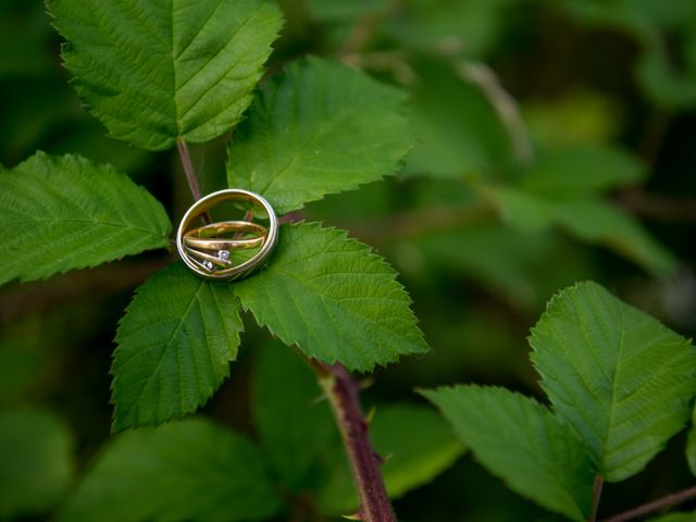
Width of the green leaf at pixel (333, 299) please. No need to be exact. -> about 25 mm
Width of the gold ring at pixel (224, 248) please. No need to be exact. -> about 22 mm
Width of the plant stem at pixel (190, 174) please. No need to be exact. -> about 2 mm
